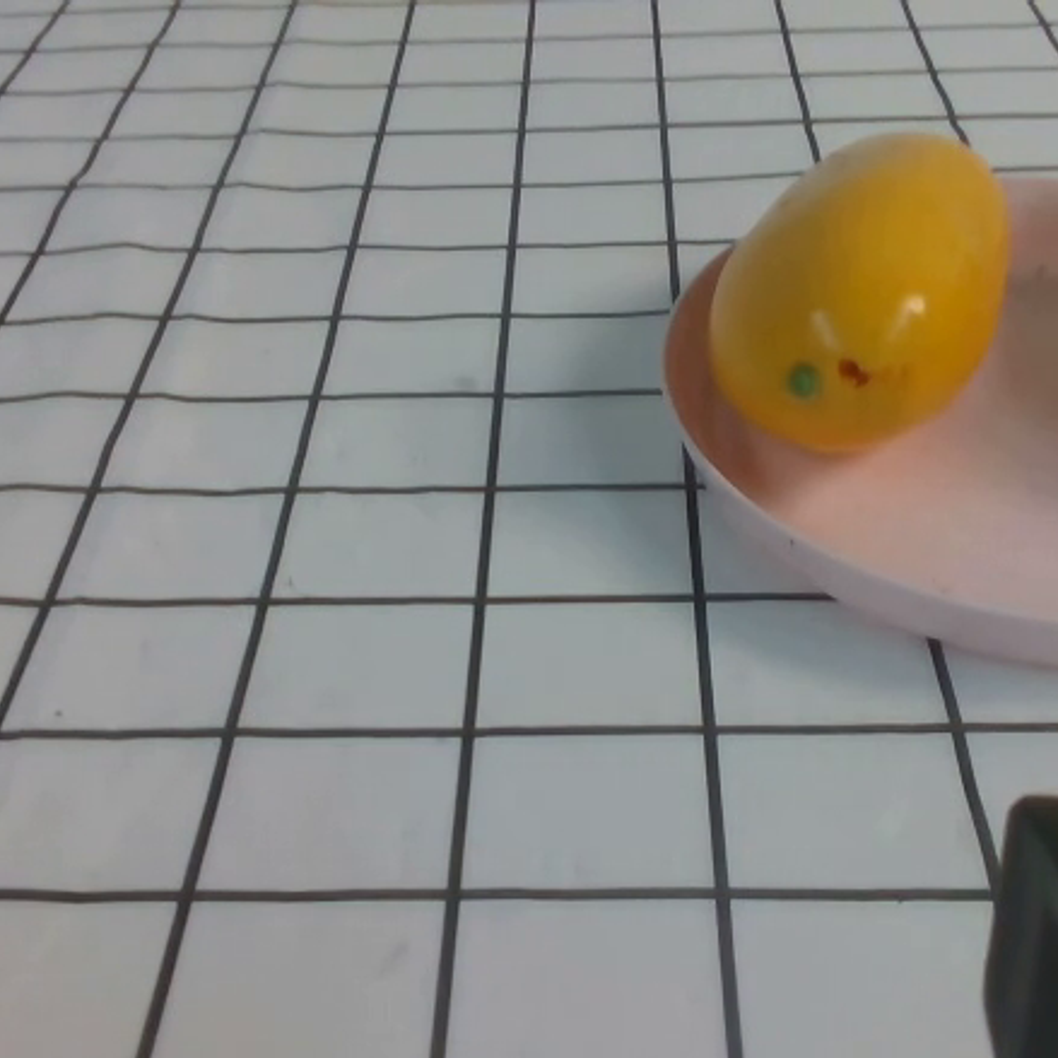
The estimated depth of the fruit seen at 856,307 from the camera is 30 centimeters.
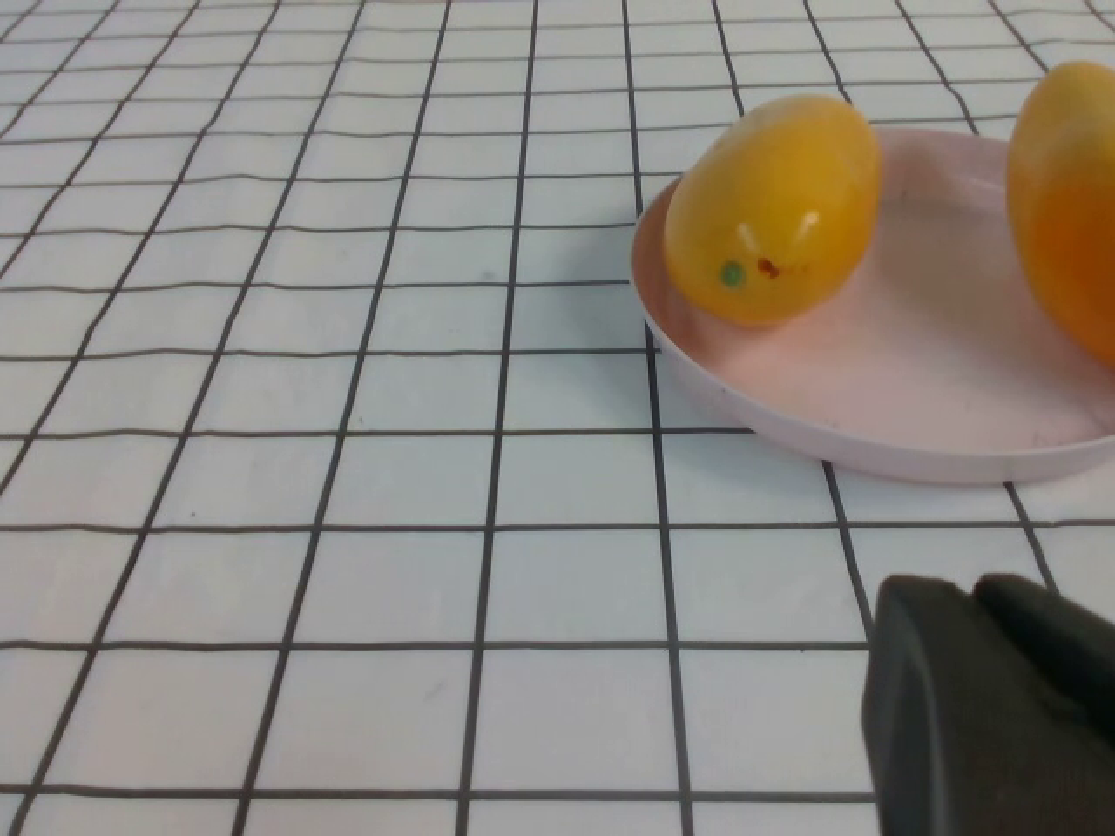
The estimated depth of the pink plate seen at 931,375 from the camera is 33 centimeters.
